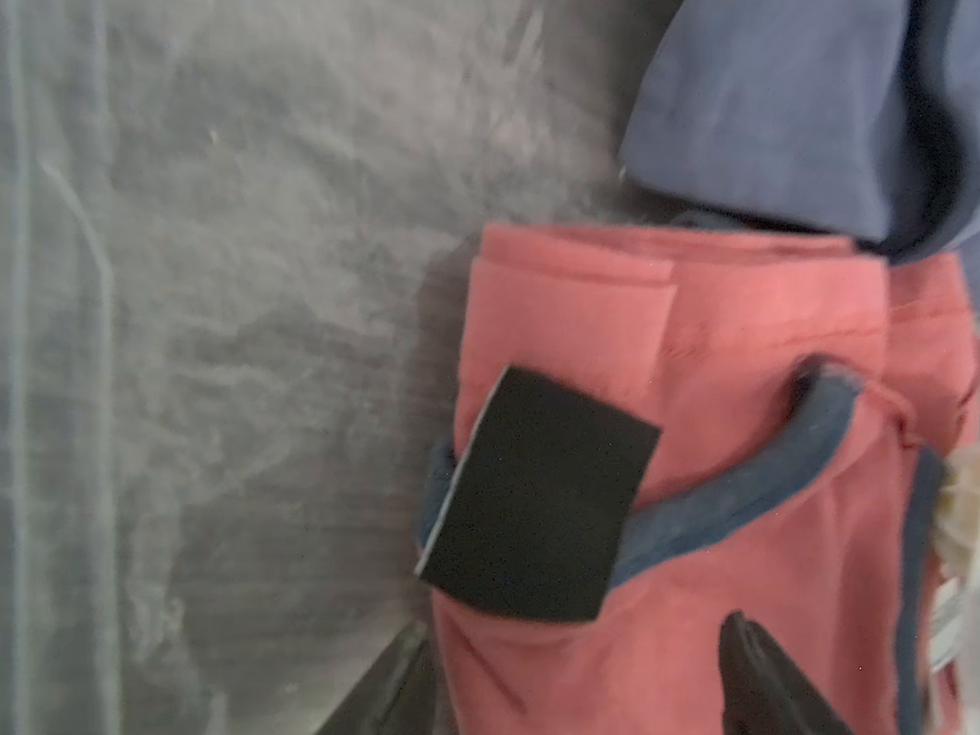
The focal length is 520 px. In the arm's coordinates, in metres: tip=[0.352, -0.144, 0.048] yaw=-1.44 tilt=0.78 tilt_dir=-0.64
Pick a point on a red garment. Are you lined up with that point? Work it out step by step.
Red garment: pixel (669, 321)
Where the gripper would land if lowered vertically: (544, 649)
Gap right in the image ≈ 0.025 m
Gap up in the image ≈ 0.060 m
Image right, in the arm's axes = (cos(yaw), sin(yaw)) = (cos(-1.44), sin(-1.44)) = (0.130, -0.991)
Image up, in the arm's axes = (-sin(yaw), cos(yaw)) = (0.991, 0.130)
Move = gap right × image right + gap up × image up = 0.025 × (0.130, -0.991) + 0.060 × (0.991, 0.130) = (0.063, -0.017) m
New position = tip + move = (0.352, -0.144) + (0.063, -0.017) = (0.415, -0.161) m
Length of the move = √(0.063² + (-0.017)²) = 0.065 m
Lined up (within 0.02 m)? 0.065 ≥ 0.02, so no
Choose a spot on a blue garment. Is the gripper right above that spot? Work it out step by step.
Blue garment: pixel (845, 103)
Where the gripper would land if lowered vertically: (544, 649)
Gap right in the image ≈ 0.084 m
Gap up in the image ≈ 0.119 m
Image right, in the arm's axes = (cos(yaw), sin(yaw)) = (cos(-1.44), sin(-1.44)) = (0.130, -0.991)
Image up, in the arm's axes = (-sin(yaw), cos(yaw)) = (0.991, 0.130)
Move = gap right × image right + gap up × image up = 0.084 × (0.130, -0.991) + 0.119 × (0.991, 0.130) = (0.129, -0.068) m
New position = tip + move = (0.352, -0.144) + (0.129, -0.068) = (0.481, -0.212) m
Length of the move = √(0.129² + (-0.068)²) = 0.146 m
Lined up (within 0.02 m)? 0.146 ≥ 0.02, so no
